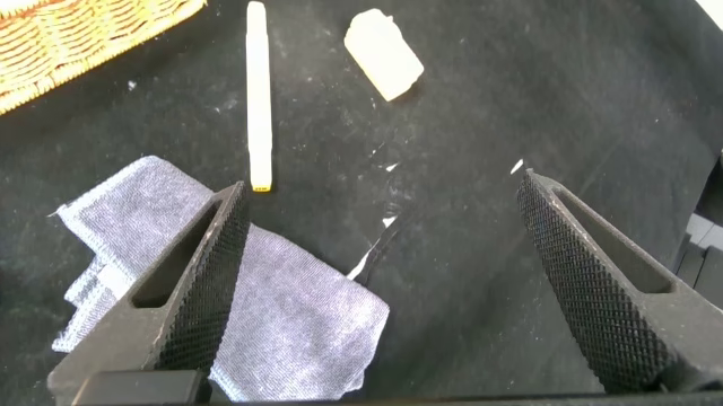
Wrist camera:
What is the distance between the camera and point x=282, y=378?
8.0 inches
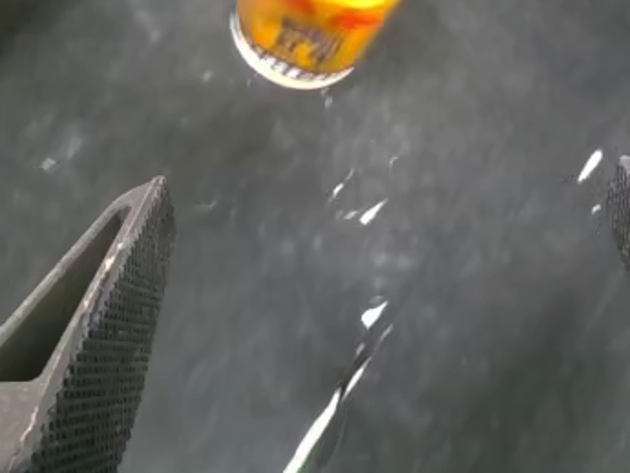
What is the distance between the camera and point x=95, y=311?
3.4 inches
